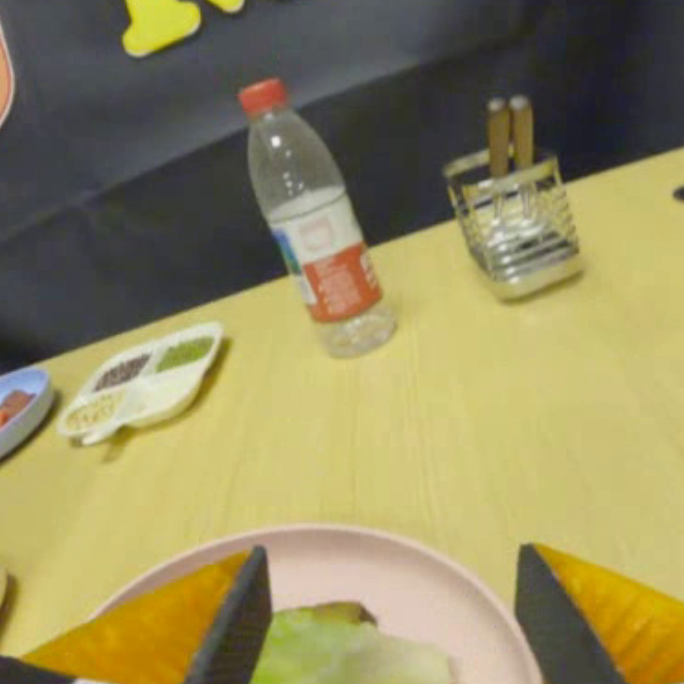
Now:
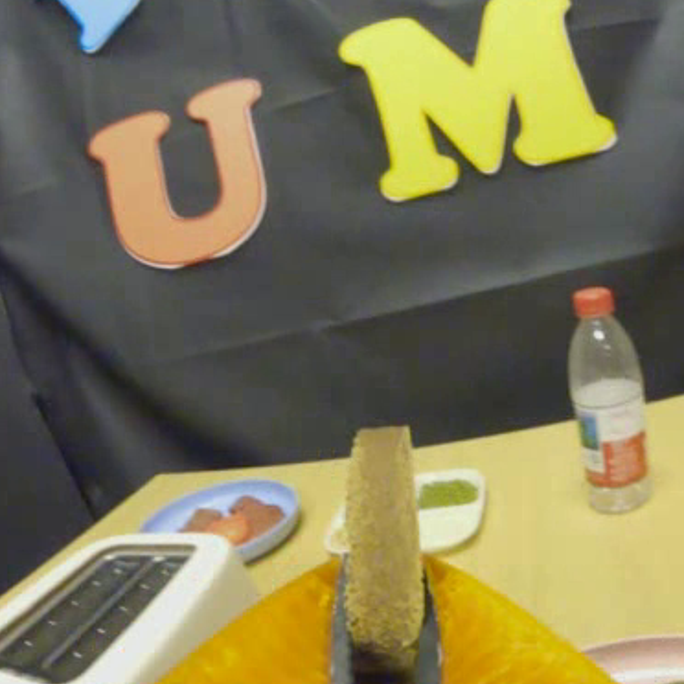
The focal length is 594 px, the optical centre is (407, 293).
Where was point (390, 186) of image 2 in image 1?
[133, 42]
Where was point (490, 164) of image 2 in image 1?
[233, 2]
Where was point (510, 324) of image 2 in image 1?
hidden
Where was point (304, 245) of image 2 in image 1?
[56, 119]
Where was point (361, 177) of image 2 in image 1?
[104, 40]
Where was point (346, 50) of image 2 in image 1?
out of view
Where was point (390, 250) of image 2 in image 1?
[142, 108]
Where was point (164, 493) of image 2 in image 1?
out of view
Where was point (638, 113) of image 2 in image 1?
out of view
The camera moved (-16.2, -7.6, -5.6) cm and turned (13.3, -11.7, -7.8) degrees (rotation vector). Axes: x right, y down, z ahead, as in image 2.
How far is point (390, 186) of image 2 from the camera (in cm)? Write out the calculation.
Same point in image 1: (133, 42)
Lens distortion: too large to triangulate
Estimated depth ≈ 88.1 cm
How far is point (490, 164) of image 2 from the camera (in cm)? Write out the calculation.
Same point in image 1: (233, 2)
Lens distortion: too large to triangulate
Estimated depth ≈ 86.1 cm
